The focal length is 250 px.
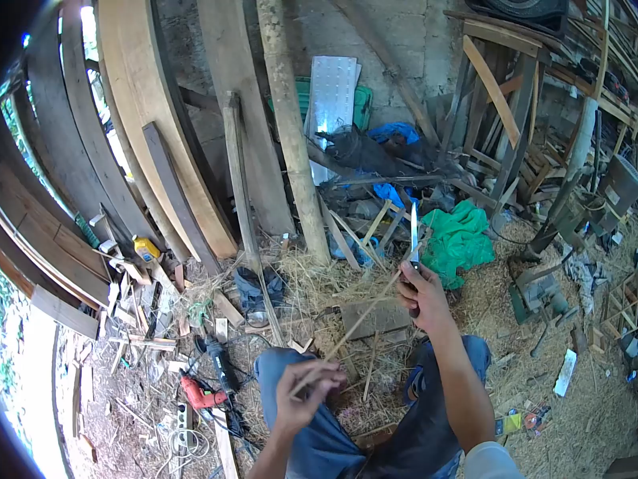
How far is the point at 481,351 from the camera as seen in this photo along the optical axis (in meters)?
0.362

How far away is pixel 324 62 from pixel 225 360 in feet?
4.637

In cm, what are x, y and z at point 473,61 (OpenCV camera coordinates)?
(57.3, -70.6, 62.0)

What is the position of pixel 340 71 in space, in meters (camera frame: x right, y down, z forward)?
(0.083, -0.825, 0.998)

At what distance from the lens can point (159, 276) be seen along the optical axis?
1121 millimetres

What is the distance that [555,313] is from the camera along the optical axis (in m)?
0.548

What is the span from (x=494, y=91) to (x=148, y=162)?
1368mm

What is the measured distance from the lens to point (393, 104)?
1192 millimetres

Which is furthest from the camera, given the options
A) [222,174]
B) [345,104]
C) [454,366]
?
[222,174]

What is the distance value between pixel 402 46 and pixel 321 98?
0.527 metres

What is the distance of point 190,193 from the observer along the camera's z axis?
0.889m

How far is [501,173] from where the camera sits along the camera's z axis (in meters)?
0.792

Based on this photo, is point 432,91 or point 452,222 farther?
point 432,91

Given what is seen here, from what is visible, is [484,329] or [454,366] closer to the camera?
[454,366]

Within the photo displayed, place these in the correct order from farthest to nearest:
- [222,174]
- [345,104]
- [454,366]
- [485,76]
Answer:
[222,174] → [345,104] → [485,76] → [454,366]

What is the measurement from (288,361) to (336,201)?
0.880 metres

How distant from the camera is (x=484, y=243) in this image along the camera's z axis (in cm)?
83.2

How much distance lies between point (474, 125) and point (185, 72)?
5.258 ft

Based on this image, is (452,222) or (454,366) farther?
(452,222)

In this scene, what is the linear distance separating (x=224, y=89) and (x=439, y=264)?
1063 millimetres

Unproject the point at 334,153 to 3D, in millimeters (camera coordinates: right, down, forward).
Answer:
(63, -384, 1051)

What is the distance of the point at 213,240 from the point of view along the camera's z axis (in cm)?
106.8

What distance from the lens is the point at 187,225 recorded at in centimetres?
88.7
